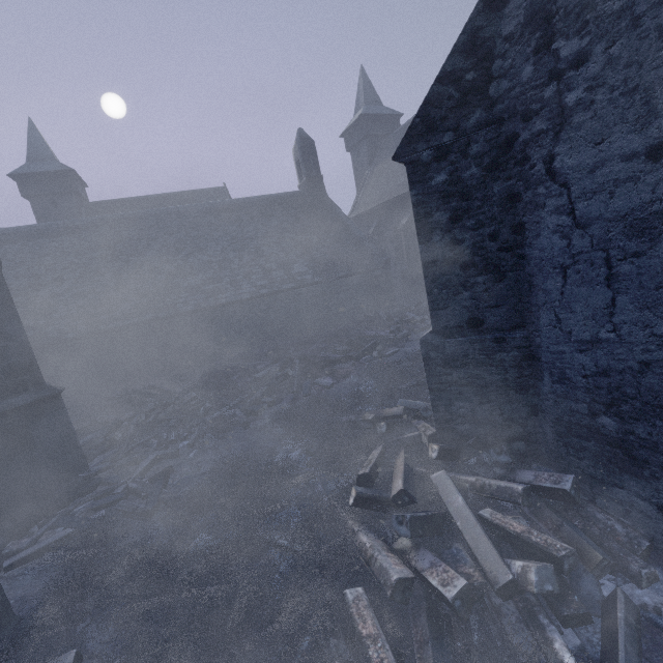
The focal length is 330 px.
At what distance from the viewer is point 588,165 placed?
3.14m

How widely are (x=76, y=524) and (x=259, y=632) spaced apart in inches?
177

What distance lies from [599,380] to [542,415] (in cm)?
97

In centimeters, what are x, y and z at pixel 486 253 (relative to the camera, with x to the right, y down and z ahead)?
(196, -99, 419)

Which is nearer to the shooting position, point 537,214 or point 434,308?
point 537,214

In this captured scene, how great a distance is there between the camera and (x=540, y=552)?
132 inches

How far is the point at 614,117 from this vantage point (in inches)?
113

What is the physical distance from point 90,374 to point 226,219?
11538mm

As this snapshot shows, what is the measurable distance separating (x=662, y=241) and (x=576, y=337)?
1.20 meters

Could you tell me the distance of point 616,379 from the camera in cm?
340

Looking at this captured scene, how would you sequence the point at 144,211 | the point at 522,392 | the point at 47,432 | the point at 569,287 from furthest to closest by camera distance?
the point at 144,211 → the point at 47,432 → the point at 522,392 → the point at 569,287

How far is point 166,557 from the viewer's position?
4.45 m

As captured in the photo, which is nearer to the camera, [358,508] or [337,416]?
[358,508]

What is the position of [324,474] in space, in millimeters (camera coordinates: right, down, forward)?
(-116, 2468, 5703)

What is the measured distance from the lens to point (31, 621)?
376 centimetres

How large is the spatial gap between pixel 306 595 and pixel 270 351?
36.7 ft

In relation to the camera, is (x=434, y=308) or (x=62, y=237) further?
(x=62, y=237)

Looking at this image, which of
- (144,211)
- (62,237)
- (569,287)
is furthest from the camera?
(144,211)

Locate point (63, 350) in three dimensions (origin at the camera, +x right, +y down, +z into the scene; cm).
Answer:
(-1145, 82, 1417)

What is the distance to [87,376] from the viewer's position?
14.6m

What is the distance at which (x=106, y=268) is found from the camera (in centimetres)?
1686

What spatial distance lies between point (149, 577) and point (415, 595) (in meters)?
3.18

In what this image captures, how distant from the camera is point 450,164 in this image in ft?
13.5
